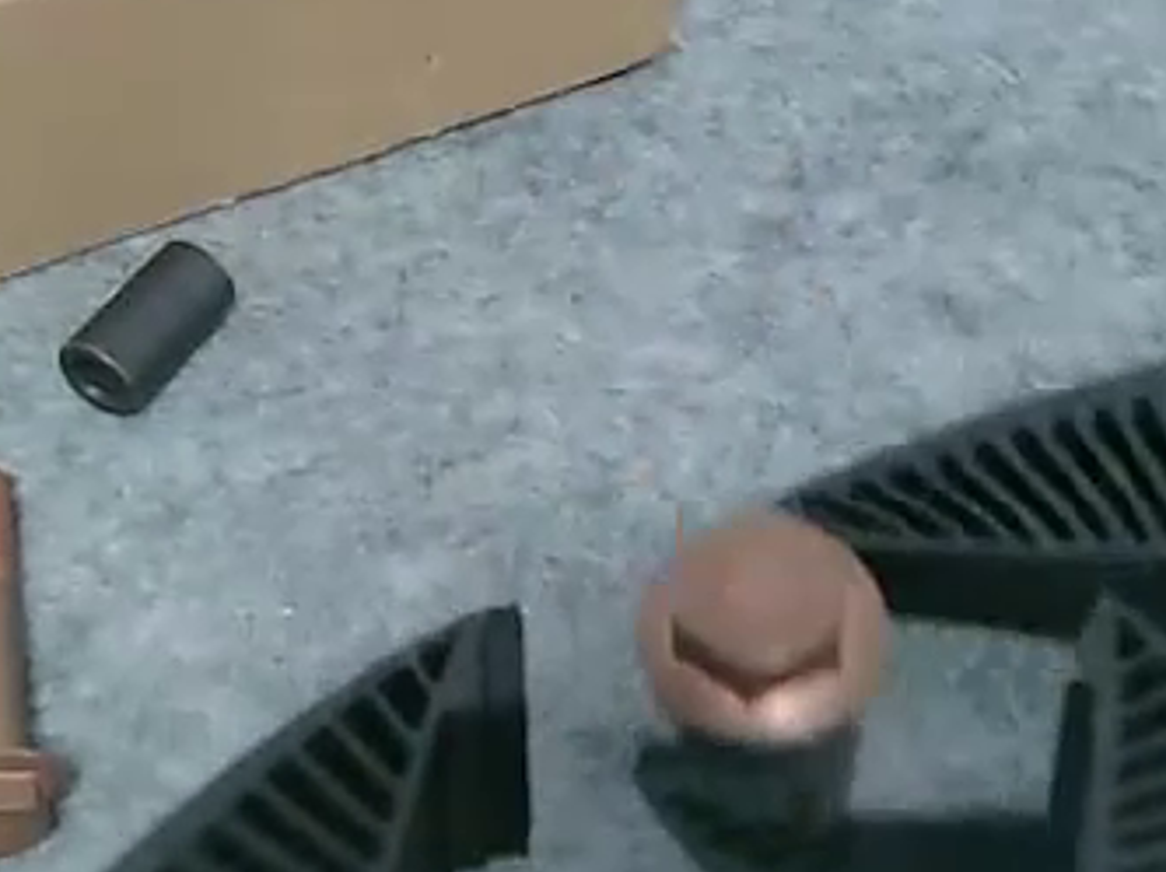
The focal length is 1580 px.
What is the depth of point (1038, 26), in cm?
43.4
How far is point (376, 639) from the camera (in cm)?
28.3
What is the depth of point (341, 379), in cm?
32.2
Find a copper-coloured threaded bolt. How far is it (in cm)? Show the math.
Pixel: (761, 625)
Endpoints: (639, 630), (884, 630)
Size in the image = 884 − 639 = 245 px
Actual size ≈ 2.0 cm
Distance = focal length × actual size ÷ size in the image = 1580 × 2.0 ÷ 245 = 12.9 cm
